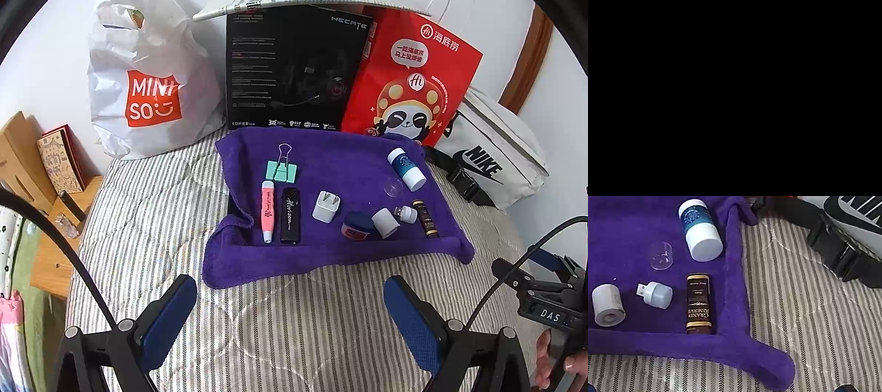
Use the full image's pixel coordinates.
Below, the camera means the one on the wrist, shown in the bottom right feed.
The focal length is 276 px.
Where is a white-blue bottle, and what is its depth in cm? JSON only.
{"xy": [700, 230], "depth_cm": 28.4}
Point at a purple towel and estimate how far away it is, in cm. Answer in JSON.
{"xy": [620, 347], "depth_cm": 22.3}
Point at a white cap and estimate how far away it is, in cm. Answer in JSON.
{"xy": [692, 203], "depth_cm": 31.1}
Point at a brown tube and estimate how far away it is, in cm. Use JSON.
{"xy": [699, 305], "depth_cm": 26.4}
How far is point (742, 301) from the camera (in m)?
0.243
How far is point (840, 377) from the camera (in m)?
0.241
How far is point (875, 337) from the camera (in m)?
0.265
